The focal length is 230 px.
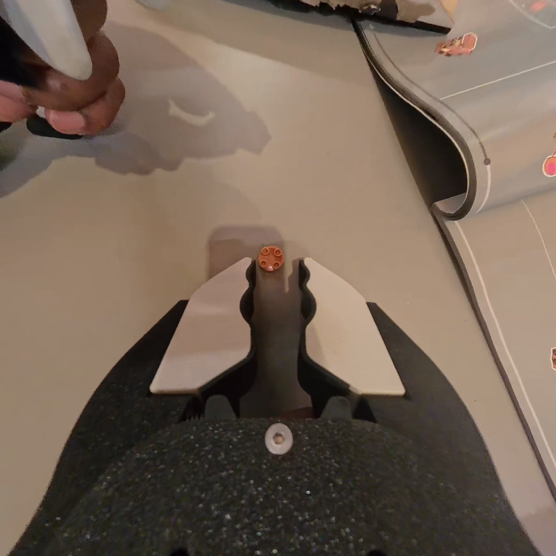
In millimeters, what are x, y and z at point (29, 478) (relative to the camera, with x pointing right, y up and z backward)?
(-145, -117, -136)

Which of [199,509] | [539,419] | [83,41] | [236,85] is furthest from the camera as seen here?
[236,85]

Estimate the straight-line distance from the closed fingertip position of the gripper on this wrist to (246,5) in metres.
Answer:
0.195

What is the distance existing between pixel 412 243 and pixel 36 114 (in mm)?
228

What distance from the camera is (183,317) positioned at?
85mm

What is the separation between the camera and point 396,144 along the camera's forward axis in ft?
0.510

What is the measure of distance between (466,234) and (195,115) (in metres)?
0.192

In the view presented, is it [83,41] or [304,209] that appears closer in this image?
[83,41]

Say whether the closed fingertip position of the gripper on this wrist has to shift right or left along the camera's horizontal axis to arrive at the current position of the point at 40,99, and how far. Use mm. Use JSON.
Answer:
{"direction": "left", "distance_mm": 104}

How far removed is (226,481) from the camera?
1.72 inches

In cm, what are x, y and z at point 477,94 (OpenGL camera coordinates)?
(10.8, 10.0, -12.6)

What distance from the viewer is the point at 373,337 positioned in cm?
7.9

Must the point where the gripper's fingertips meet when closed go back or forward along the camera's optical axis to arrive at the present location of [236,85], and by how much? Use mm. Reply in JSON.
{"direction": "forward", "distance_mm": 20}

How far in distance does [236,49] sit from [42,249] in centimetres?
19.2

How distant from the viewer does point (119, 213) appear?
0.155m

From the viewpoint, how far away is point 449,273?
14.4 cm

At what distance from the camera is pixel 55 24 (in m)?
0.061

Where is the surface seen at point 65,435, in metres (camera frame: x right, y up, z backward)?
(-0.126, -0.094, -0.139)

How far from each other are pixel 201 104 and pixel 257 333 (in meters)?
0.162

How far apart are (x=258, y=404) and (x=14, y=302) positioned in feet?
0.551

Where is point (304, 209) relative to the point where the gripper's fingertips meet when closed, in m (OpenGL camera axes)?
(0.017, 0.035, -0.008)

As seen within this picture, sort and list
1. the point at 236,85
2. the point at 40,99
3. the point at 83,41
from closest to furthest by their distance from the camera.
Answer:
the point at 83,41 < the point at 40,99 < the point at 236,85

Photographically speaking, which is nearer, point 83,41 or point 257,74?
point 83,41

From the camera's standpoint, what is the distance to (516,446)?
0.131 m

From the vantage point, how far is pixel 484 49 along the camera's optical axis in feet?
0.477

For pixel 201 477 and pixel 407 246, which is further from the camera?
pixel 407 246

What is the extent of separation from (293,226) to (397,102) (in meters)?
0.112
